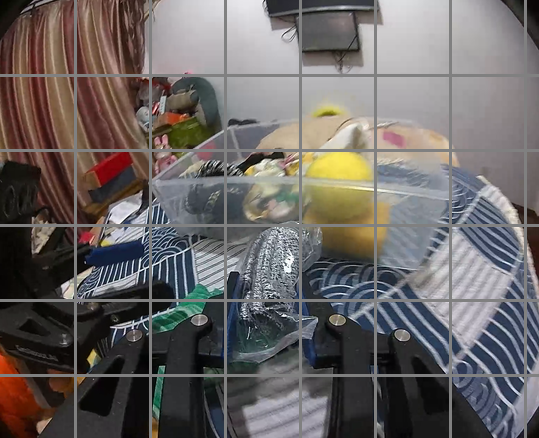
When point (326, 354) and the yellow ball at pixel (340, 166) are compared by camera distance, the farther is the yellow ball at pixel (340, 166).
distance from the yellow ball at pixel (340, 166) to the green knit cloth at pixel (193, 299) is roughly 13.8 cm
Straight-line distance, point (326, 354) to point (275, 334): 2.5 cm.
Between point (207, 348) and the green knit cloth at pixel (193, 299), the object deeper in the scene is the green knit cloth at pixel (193, 299).
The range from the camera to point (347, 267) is 15.2 cm.
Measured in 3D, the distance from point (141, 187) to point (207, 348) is 122.7 cm.
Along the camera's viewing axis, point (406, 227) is 11.6 cm out.
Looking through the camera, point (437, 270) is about 12.6 cm away.
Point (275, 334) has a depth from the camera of 8.0 cm.
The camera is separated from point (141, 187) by 105.3 cm.
